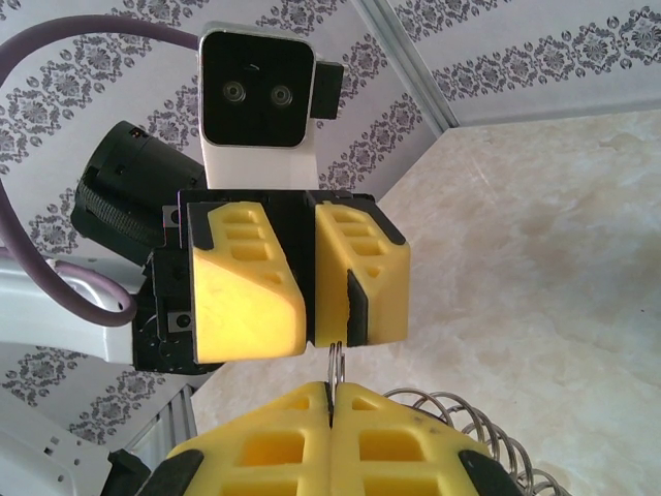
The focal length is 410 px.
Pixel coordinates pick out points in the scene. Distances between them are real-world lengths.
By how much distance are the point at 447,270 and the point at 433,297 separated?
4.3 centimetres

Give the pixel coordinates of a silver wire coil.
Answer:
[470, 425]

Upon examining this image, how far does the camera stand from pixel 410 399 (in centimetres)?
41.3

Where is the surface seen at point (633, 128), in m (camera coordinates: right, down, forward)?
(0.360, -0.147, 0.477)

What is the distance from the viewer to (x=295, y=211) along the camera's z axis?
174 mm

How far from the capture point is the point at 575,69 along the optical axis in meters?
0.560

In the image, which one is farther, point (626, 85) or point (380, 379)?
point (626, 85)

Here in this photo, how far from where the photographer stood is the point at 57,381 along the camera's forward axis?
0.662 m

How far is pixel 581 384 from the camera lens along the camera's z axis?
12.49 inches

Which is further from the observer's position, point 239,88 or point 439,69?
point 439,69

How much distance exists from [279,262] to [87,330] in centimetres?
20.7

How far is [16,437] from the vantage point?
0.347 metres

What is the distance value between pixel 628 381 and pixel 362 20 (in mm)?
707

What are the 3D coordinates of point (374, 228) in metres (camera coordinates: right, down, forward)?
(0.015, -0.008, 0.145)

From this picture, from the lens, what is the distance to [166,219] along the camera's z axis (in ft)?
0.557

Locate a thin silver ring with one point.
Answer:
(336,362)

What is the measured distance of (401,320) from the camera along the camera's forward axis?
0.126m

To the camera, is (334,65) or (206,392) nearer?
(334,65)

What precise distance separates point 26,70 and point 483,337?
2.274ft
